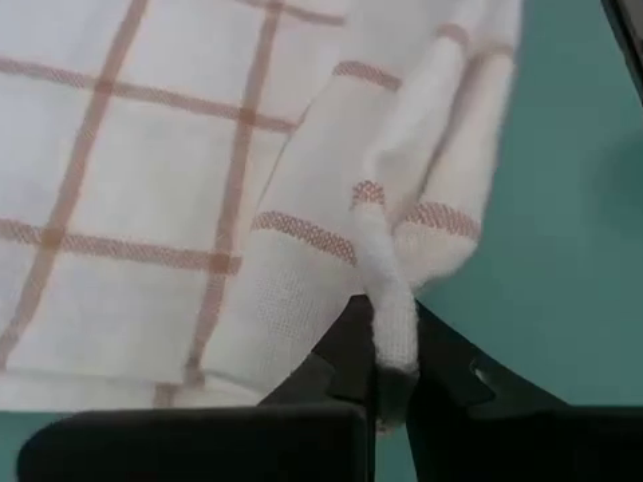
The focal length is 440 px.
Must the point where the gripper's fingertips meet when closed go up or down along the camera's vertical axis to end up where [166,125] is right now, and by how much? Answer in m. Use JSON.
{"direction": "up", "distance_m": 0.068}

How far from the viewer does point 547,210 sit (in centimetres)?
21.5

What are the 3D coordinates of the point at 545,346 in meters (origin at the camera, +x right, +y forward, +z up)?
(0.101, 0.187, -0.047)

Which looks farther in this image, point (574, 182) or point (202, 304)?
point (574, 182)

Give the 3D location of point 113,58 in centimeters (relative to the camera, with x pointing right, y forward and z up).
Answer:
(-8.9, 19.0, 7.8)

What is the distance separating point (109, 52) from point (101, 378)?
135 millimetres

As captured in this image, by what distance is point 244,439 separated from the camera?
36 millimetres

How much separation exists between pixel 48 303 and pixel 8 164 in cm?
5.8

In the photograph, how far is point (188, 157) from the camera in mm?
180

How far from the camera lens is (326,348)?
0.077 meters

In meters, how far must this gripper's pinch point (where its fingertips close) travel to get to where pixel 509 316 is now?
0.106

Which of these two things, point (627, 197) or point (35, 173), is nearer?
point (35, 173)

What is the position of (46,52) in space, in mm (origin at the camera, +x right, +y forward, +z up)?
(-114, 187, 78)

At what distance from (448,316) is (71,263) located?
0.148m

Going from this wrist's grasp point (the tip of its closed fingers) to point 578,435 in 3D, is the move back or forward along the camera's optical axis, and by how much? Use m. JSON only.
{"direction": "back", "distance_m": 0.075}

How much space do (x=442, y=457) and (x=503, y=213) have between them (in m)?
0.167

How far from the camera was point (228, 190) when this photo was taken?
0.176 m

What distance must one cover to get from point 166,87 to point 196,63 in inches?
0.70

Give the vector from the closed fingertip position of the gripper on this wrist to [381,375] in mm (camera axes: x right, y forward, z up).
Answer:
(-5, -32, -4)

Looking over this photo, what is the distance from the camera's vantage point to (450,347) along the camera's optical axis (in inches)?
2.98

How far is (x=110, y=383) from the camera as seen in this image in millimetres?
147

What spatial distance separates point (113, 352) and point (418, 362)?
11.7cm

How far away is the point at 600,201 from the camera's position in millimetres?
224

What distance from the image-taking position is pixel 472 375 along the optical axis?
65 mm
